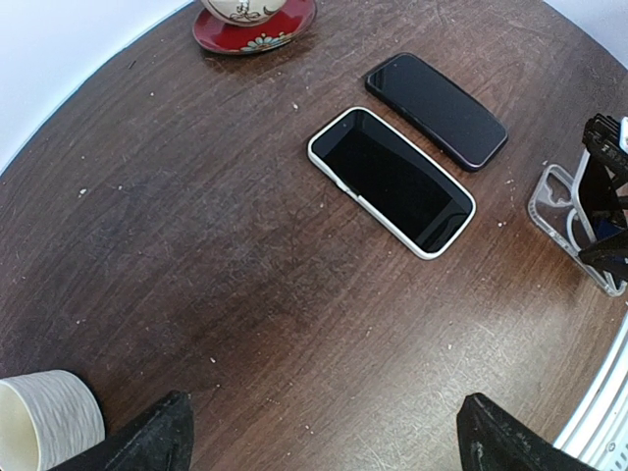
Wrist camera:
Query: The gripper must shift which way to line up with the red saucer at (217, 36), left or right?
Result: left
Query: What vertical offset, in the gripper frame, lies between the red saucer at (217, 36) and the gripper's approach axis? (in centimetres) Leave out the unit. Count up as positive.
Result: 18.1
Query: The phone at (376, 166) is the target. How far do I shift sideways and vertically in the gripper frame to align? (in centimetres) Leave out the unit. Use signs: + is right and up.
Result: [4.4, 3.4]
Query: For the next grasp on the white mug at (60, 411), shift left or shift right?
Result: left
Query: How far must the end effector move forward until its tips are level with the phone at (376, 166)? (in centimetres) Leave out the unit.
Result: 22.3
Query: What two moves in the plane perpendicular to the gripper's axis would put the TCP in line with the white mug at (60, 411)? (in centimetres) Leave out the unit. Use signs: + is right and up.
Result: [-21.6, -11.4]
